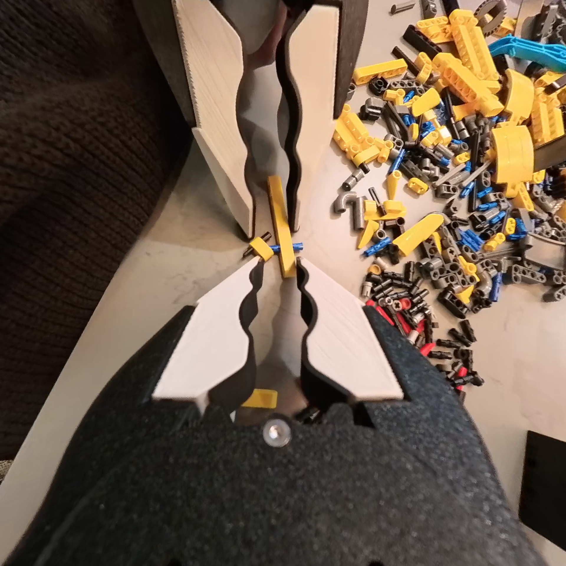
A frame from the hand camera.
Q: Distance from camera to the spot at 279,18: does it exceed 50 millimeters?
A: yep
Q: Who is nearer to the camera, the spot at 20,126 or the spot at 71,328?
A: the spot at 20,126
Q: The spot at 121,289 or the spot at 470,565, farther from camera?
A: the spot at 121,289
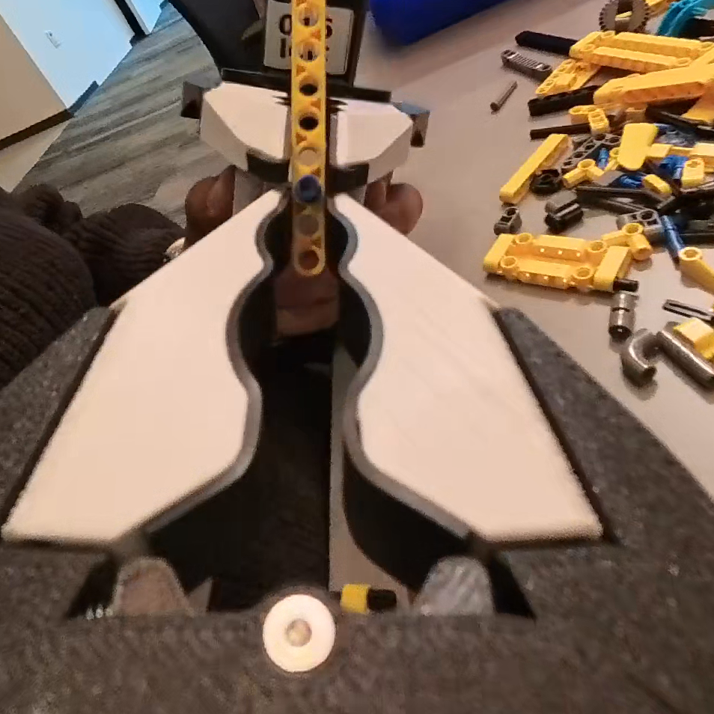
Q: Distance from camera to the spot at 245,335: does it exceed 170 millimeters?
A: nope
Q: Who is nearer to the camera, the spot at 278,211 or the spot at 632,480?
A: the spot at 632,480
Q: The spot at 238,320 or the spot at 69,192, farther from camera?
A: the spot at 69,192
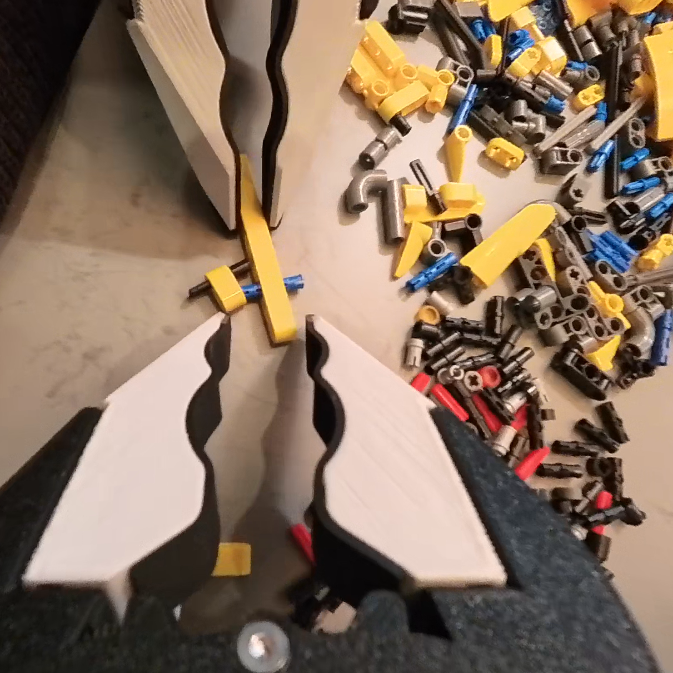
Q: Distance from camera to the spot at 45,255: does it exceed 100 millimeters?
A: yep
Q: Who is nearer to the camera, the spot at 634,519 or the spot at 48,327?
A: the spot at 48,327
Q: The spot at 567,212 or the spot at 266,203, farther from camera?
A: the spot at 567,212
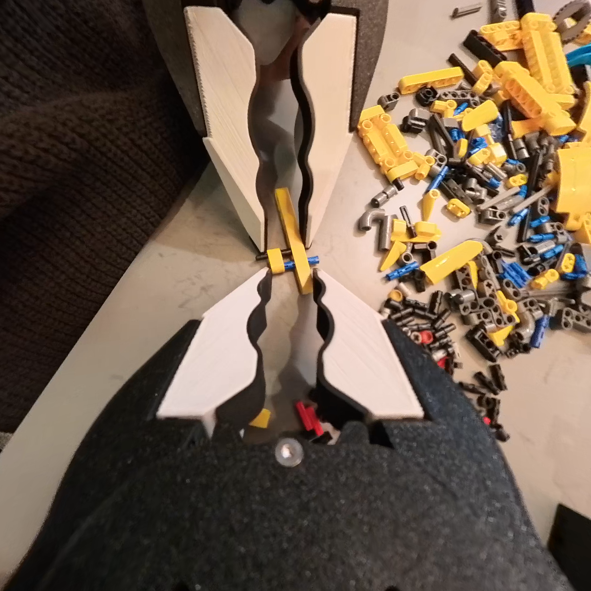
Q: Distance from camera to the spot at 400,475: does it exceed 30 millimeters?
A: yep
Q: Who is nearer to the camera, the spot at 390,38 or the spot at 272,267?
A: the spot at 272,267
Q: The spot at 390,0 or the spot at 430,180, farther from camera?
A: the spot at 390,0
